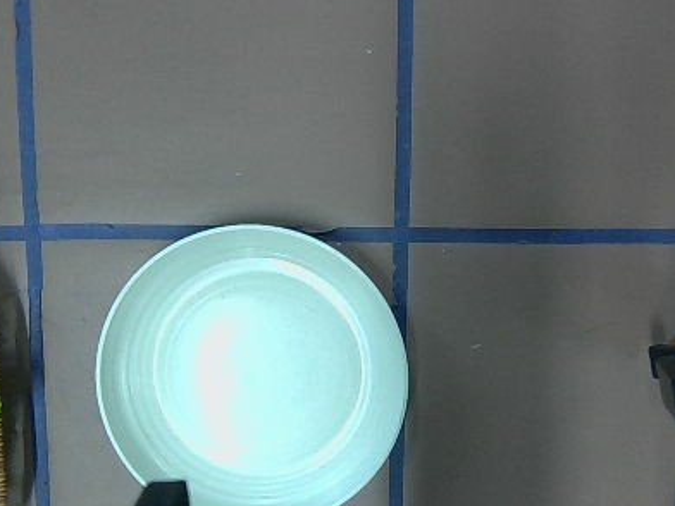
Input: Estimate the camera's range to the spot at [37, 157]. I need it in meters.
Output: 0.526 m
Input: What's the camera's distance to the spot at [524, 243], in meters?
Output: 0.520 m
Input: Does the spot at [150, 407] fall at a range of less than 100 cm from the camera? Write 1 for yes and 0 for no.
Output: 1
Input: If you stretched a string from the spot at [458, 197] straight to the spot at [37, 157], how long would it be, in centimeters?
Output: 27.0 cm
